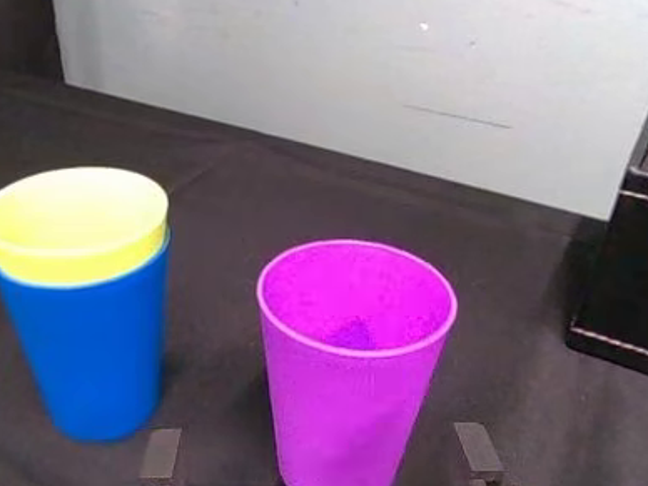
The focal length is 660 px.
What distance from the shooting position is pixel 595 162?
26.66 inches

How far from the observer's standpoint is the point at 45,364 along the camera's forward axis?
8.90 inches

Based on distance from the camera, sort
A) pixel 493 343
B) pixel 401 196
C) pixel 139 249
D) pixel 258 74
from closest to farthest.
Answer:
pixel 139 249, pixel 493 343, pixel 401 196, pixel 258 74

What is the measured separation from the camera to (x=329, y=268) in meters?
0.24

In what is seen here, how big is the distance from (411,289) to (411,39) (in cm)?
53.4

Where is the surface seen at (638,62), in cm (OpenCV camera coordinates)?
(28.7, -16.5, 62.1)

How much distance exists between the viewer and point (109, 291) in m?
0.21

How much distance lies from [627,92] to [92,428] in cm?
58.0

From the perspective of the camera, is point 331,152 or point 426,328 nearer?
point 426,328

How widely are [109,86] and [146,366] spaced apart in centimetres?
80.4

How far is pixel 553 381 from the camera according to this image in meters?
0.30

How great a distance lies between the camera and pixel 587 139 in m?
0.67

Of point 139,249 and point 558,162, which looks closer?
point 139,249

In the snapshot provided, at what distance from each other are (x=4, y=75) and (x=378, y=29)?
0.39 metres

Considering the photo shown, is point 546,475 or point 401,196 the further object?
point 401,196

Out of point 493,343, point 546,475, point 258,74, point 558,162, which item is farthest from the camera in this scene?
point 258,74

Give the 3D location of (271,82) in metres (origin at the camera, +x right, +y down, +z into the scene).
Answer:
(-0.067, -0.200, 0.819)

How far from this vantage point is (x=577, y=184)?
27.42 inches

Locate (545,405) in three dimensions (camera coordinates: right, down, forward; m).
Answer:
(0.095, 0.070, 0.291)

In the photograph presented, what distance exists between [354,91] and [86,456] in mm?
597

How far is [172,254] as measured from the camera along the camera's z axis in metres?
0.37

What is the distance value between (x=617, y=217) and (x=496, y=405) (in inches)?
3.73

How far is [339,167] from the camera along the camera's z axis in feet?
1.59
